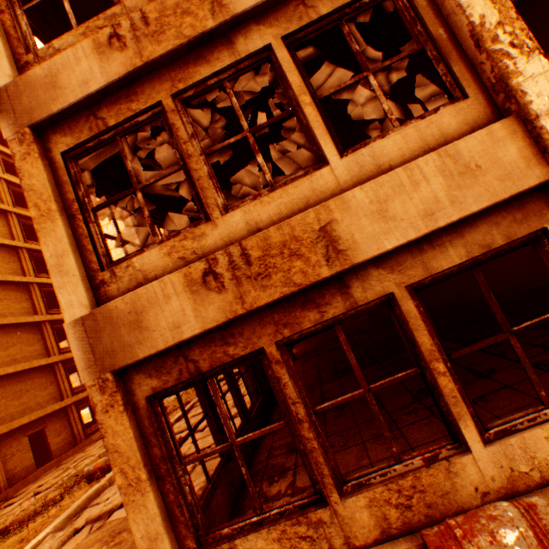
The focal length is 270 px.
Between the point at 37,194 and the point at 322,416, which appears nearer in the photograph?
the point at 37,194

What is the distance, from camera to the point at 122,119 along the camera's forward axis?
321 centimetres

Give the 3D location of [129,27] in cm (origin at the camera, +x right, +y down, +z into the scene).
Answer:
(-166, -284, 315)

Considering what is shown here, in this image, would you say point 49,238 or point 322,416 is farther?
point 322,416

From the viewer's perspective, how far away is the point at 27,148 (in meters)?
3.19

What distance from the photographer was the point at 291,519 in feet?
8.54

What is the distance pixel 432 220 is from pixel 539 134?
45.4 inches

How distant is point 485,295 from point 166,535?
3821mm

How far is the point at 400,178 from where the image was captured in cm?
262

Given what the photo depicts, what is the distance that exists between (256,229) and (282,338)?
1.15 meters

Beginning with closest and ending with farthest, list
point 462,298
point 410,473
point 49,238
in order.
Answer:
point 410,473
point 49,238
point 462,298

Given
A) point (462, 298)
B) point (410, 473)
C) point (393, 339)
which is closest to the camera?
point (410, 473)

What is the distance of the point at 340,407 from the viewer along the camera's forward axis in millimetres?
5570

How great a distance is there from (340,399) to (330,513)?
1.02 metres

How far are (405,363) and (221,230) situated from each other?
18.5 ft

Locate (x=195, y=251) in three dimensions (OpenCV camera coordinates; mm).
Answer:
(-853, -244, 2951)

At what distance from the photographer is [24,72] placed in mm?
3439

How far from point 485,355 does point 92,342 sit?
630 cm

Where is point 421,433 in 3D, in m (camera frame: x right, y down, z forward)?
(1.99, 2.16, 3.72)

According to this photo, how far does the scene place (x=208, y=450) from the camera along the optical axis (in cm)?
284

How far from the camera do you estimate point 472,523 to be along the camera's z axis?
2059 mm

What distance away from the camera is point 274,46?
120 inches

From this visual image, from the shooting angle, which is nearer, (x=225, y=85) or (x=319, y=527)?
(x=319, y=527)
